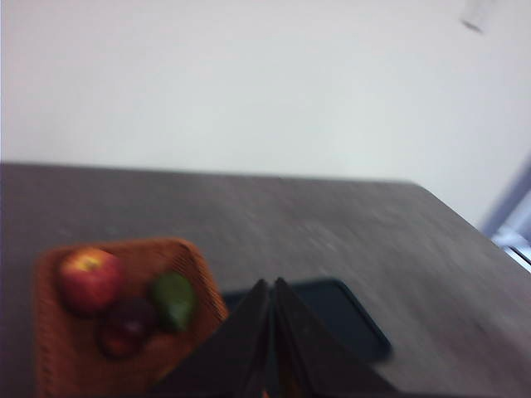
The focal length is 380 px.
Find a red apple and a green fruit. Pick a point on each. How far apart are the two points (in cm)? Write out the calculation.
Red apple: at (91, 273), depth ≈ 42.2 cm
Green fruit: at (172, 294), depth ≈ 45.4 cm
Difference across the image ≈ 8.7 cm
Depth difference = 45.4 − 42.2 = 3.2 cm
Distance = √(difference across the image² + depth difference²) = √(8.7² + 3.2²) = 9.3 cm
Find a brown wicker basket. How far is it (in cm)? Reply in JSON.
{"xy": [72, 368], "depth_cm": 39.0}
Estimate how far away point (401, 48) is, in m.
0.882
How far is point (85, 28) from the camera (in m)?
0.594
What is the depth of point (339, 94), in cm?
89.0
